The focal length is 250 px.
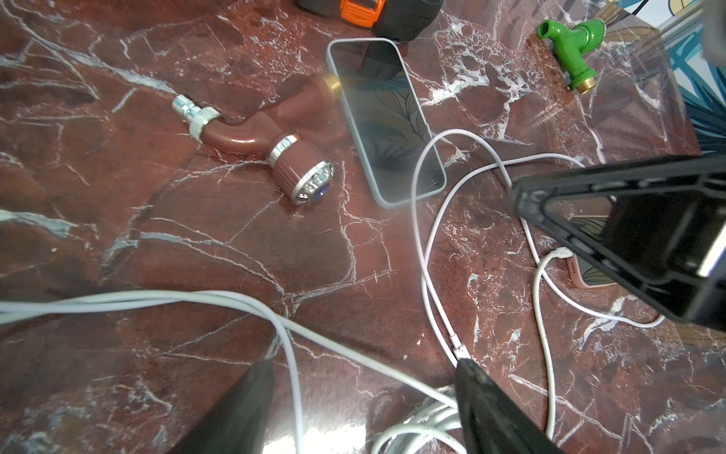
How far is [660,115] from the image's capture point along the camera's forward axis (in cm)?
44.0

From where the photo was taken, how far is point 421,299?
0.21 metres

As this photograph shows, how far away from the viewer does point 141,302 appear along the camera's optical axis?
5.74 inches

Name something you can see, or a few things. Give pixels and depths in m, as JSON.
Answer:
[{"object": "loose plug", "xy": [458, 347], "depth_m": 0.206}]

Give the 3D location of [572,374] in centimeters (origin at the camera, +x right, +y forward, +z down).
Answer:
(20.3, 24.5, 13.5)

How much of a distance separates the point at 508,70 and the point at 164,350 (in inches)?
16.94

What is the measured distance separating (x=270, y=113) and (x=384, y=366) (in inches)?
7.14

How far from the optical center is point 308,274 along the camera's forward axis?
0.18 metres

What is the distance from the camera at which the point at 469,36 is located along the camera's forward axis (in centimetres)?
31.1

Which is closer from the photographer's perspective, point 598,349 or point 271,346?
point 271,346

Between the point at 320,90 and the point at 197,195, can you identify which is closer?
the point at 197,195

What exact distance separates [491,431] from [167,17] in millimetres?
300

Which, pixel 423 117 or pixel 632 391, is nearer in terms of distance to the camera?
pixel 423 117

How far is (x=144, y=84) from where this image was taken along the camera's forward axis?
0.581 feet

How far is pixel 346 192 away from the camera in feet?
0.69

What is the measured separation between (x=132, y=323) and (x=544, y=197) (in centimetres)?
24.1

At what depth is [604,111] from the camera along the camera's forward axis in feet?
1.24

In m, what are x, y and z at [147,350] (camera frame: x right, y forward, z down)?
(-0.124, 0.146, 0.067)
